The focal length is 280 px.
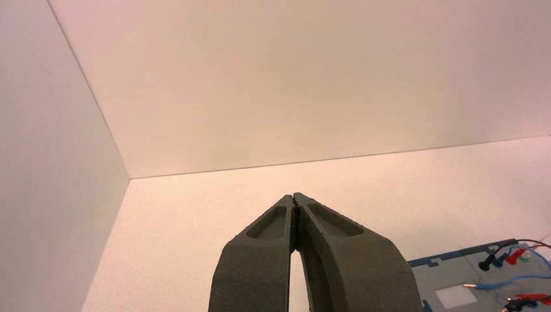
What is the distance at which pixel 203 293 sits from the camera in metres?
0.48
